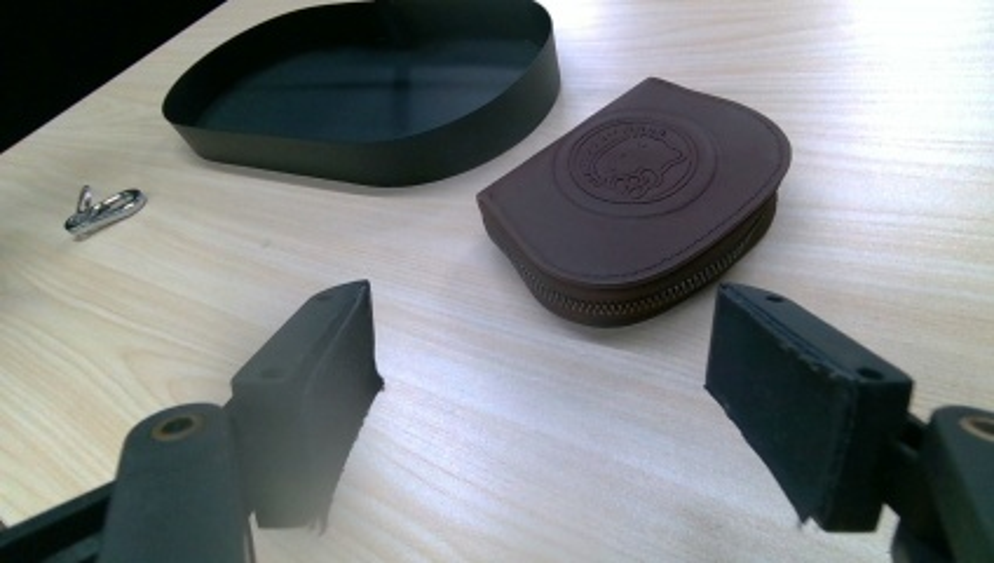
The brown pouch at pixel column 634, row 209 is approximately 4.2in in width.
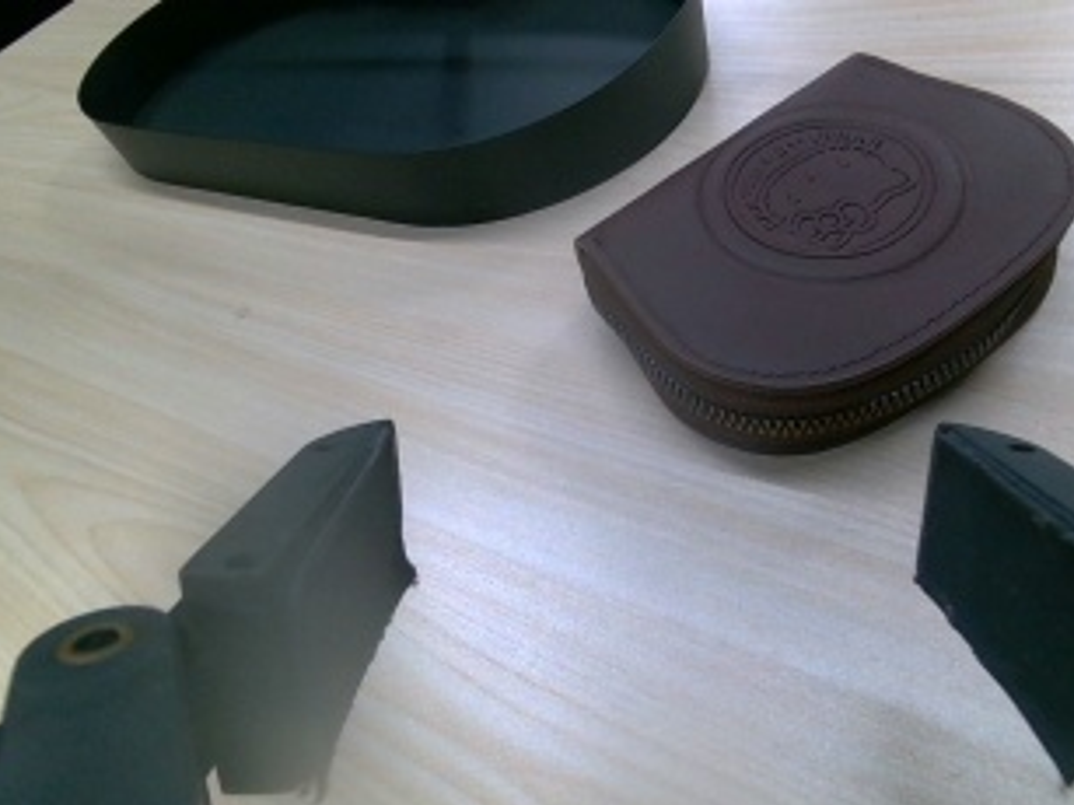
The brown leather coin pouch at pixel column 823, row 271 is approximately 4.2in in width.
